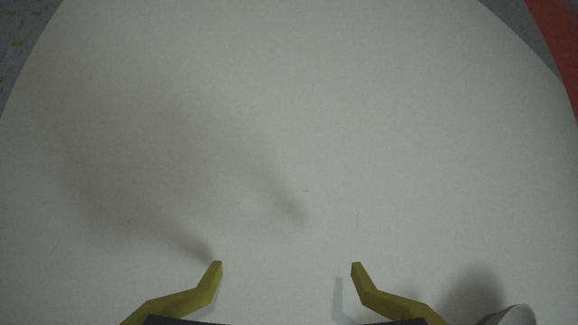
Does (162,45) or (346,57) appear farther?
(346,57)

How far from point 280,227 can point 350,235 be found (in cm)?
5.0

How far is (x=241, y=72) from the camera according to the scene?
0.633 feet

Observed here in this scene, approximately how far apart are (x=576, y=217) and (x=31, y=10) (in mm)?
1834

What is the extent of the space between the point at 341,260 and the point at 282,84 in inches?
5.12

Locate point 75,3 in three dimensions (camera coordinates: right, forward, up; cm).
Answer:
(-17.7, 16.2, 13.2)

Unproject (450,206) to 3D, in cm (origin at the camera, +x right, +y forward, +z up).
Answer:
(14.5, 22.6, -4.0)

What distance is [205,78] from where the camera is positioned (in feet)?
0.599

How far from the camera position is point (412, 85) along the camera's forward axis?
0.252m

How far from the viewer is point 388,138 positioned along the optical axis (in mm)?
221

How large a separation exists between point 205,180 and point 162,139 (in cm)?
3.7

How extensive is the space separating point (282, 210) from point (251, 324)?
0.240 feet

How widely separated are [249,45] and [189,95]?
2.48 inches

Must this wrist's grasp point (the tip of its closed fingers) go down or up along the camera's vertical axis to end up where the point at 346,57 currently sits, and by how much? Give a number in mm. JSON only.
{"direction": "up", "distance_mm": 150}

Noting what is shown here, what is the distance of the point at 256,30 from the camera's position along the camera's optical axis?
209mm

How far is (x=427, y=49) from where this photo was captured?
28.4cm

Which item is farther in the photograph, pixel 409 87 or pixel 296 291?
pixel 409 87

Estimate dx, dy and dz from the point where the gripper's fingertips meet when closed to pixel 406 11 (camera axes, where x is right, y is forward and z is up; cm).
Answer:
(14.6, 14.8, 24.5)

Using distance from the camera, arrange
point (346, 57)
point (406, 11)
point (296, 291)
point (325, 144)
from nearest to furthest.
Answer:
point (296, 291), point (325, 144), point (346, 57), point (406, 11)

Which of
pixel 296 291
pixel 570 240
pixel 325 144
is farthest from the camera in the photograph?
pixel 570 240

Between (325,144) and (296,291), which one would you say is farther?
(325,144)

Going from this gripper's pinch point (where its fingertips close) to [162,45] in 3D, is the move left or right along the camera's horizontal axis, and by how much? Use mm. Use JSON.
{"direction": "left", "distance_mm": 90}

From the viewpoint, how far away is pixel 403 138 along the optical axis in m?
0.227

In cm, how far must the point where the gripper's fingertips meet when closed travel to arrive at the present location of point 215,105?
11.2

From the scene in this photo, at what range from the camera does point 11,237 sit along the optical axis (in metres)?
0.110

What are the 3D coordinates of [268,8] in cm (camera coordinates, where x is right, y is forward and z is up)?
(-1.7, 22.0, 13.2)

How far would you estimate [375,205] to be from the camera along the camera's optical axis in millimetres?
199
